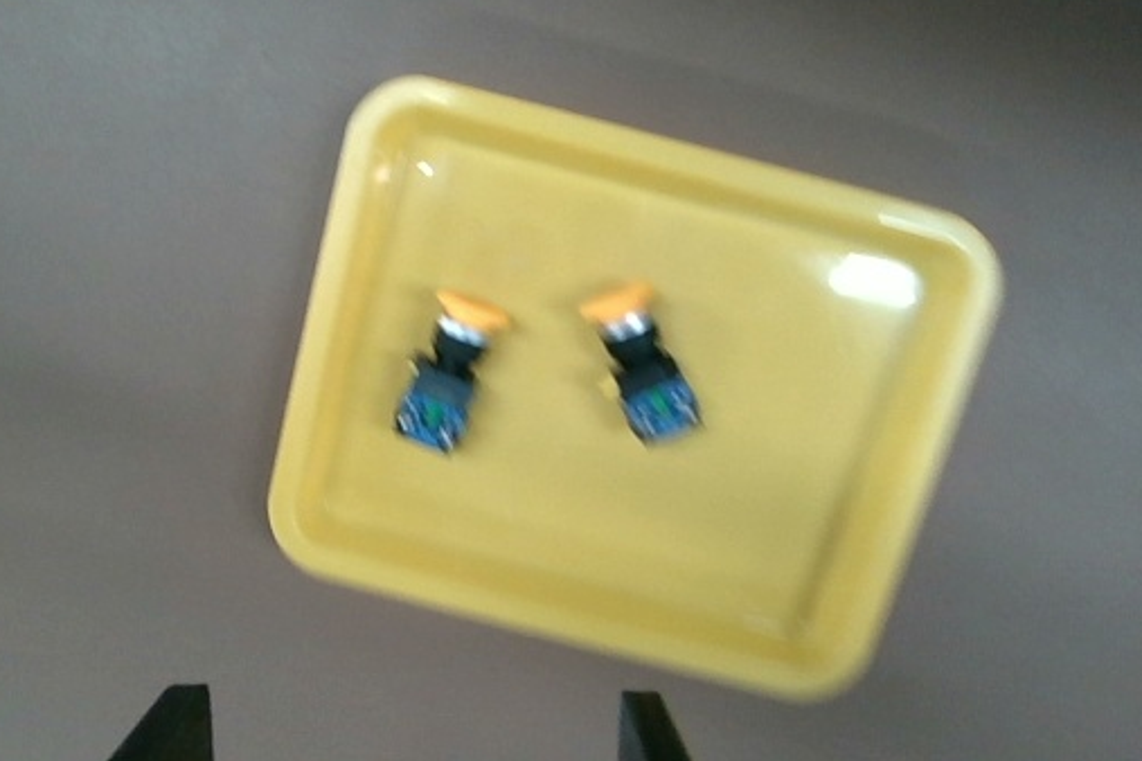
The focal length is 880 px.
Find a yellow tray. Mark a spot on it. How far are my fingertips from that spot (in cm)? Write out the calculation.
Where the fingertips would meet: pixel (421, 723), depth ≈ 16.4 cm
Yellow tray: pixel (735, 550), depth ≈ 48.9 cm
Forward = object depth − fingertip depth = 48.9 − 16.4 = 32.5 cm
Right of the fingertips ≈ 15.5 cm
Down from the fingertips ≈ 2.1 cm
Straight-line distance = √(forward² + right² + down²) = √(32.5² + 15.5² + 2.1²) = 36.1 cm
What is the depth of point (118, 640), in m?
0.517
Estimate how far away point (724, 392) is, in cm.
47.4
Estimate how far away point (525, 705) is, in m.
0.511
